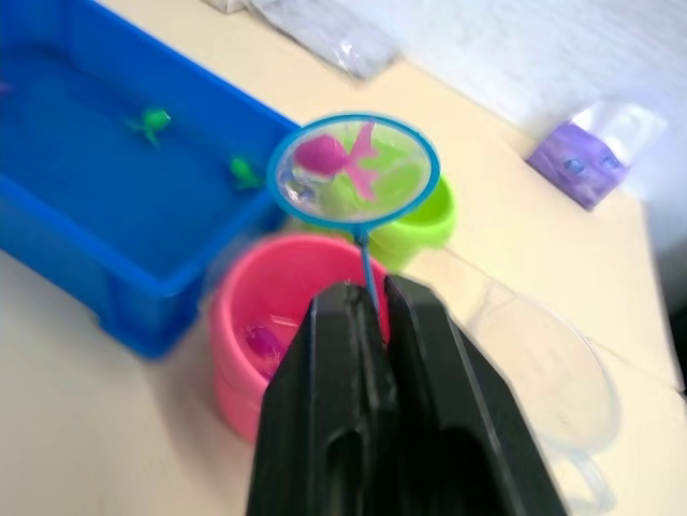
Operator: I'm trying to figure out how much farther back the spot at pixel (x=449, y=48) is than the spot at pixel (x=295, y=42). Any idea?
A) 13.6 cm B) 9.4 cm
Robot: B
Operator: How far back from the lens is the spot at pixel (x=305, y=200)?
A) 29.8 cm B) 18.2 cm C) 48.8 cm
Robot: B
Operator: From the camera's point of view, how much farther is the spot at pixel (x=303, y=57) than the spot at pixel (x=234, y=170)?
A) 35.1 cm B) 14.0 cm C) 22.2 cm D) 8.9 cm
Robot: C
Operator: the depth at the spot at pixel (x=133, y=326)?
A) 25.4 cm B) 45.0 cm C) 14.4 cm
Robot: A
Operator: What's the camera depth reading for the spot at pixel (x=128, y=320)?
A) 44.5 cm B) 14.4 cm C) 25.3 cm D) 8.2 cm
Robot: C
